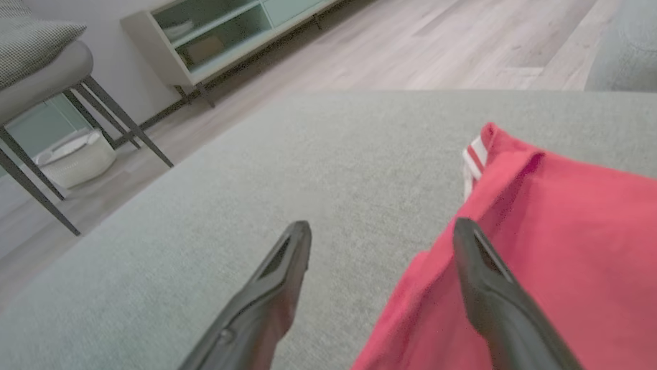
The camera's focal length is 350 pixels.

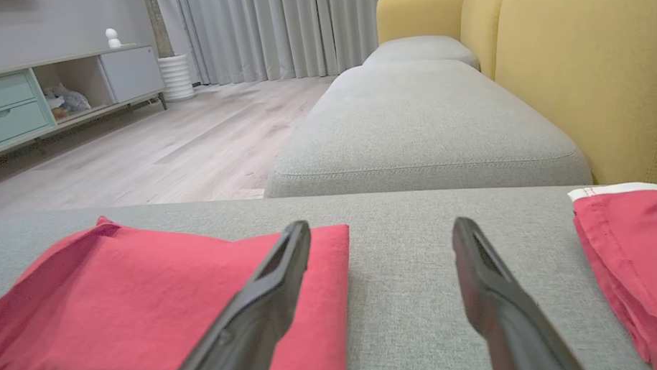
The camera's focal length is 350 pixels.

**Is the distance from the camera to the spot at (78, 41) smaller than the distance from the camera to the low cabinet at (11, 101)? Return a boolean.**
false

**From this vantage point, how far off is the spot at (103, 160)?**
about 1.99 m

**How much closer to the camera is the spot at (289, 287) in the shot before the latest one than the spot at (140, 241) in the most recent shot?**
0.17 m

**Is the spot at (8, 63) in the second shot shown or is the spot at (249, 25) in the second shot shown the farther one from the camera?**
the spot at (249, 25) in the second shot shown

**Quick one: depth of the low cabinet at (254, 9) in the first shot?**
about 2.01 m

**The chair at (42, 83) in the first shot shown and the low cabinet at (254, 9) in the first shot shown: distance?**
about 1.10 m

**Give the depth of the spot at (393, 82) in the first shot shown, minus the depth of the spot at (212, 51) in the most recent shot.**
-2.52 m

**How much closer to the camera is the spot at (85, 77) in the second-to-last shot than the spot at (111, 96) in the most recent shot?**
1.15 m

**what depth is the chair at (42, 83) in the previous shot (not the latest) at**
about 1.27 m

